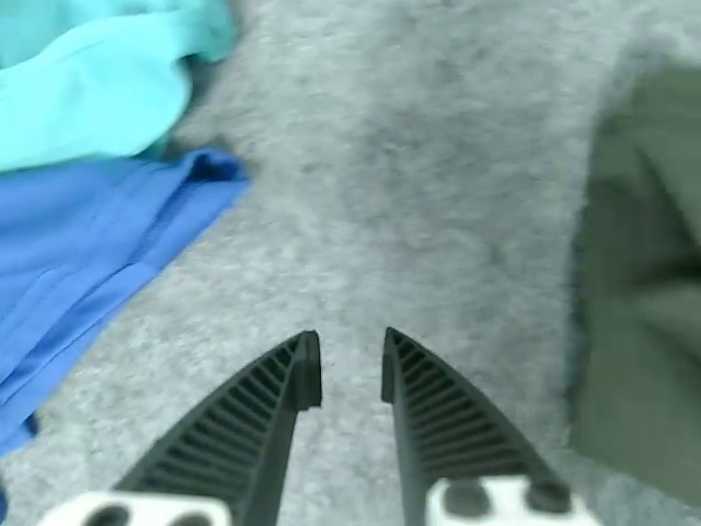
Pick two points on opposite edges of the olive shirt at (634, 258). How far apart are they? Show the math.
Actual size ≈ 14.5 cm
Edges: (634, 91), (634, 476)
Size in pixels = 476 − 91 = 385 px
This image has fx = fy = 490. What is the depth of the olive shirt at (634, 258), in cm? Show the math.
Depth = focal length × actual size / size in pixels = 490 × 14.5 / 385 = 18.5 cm
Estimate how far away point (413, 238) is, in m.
0.199
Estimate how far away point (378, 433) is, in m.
0.204
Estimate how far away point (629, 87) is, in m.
0.193
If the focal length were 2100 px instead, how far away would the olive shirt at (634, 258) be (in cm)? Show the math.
Depth = focal length × actual size / size in pixels = 2100 × 14.5 / 385 = 79.1 cm
